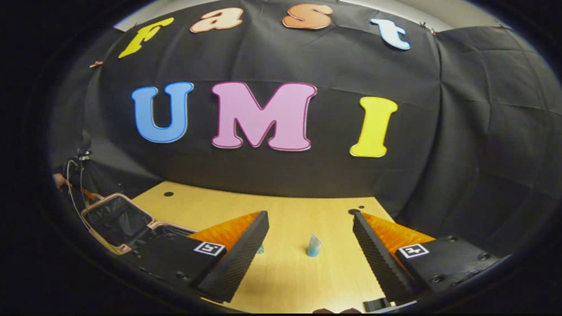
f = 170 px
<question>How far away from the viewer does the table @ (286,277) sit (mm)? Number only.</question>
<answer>338</answer>
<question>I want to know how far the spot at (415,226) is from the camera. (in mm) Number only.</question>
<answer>633</answer>
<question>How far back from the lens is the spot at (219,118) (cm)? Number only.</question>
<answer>58.8</answer>
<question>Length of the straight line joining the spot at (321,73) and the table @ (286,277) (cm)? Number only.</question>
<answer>73.7</answer>
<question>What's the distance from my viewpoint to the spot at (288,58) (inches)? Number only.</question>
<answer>19.1</answer>
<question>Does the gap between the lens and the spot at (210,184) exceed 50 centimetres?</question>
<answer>Yep.</answer>
